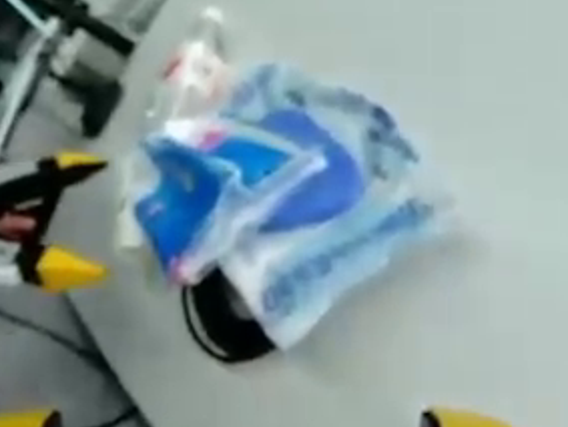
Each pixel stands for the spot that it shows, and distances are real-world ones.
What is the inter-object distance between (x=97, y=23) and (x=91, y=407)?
2.312ft

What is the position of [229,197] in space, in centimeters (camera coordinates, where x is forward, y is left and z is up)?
(20.2, 2.6, 0.8)

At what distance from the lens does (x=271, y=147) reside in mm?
231

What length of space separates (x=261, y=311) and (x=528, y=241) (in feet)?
0.415

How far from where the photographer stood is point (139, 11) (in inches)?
56.46

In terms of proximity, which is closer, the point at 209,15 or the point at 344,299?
the point at 344,299

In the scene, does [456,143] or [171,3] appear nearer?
[456,143]

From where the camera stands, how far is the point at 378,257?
183mm

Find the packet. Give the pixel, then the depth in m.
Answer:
[294, 211], 0.219 m

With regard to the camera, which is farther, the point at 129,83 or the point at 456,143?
the point at 129,83

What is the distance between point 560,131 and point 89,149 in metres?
0.616

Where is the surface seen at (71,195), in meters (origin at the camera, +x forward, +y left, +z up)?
(0.594, 0.324, 0.030)

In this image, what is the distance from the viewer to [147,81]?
1.774ft

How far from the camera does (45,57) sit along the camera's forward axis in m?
0.552

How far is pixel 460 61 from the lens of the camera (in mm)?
228

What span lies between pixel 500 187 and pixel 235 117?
0.196 metres

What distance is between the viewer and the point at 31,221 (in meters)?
0.315

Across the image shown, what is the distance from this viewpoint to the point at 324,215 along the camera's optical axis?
0.220 m
